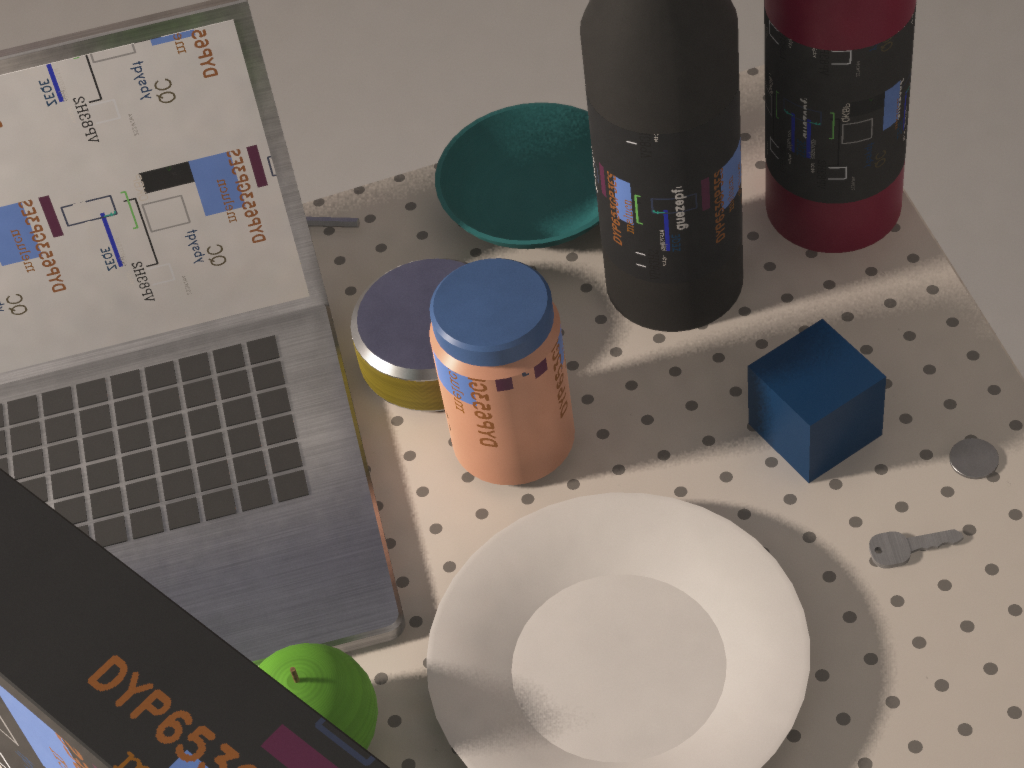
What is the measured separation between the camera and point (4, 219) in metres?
1.018

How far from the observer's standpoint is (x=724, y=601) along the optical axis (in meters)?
0.963

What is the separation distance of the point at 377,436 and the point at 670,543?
175mm

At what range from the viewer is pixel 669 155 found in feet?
3.196

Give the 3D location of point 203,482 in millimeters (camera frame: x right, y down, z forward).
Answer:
(-160, 51, 1034)

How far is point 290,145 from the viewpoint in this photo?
2278 millimetres

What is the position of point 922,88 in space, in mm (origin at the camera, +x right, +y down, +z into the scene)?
(459, -330, 2229)

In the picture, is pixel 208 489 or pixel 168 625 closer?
pixel 168 625

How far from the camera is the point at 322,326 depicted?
1.093m

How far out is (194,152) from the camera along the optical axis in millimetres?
1016

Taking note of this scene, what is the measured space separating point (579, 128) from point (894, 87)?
0.209m

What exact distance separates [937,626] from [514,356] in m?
0.239

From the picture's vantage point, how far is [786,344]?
1.005 meters

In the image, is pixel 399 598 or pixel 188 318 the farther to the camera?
pixel 188 318

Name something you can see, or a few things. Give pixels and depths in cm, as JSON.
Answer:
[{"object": "jar", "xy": [502, 371], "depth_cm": 95.2}, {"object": "cube", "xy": [816, 400], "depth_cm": 98.1}]

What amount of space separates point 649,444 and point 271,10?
1.519 meters

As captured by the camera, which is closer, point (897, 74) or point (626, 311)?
point (897, 74)

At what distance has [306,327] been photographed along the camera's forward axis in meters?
1.094
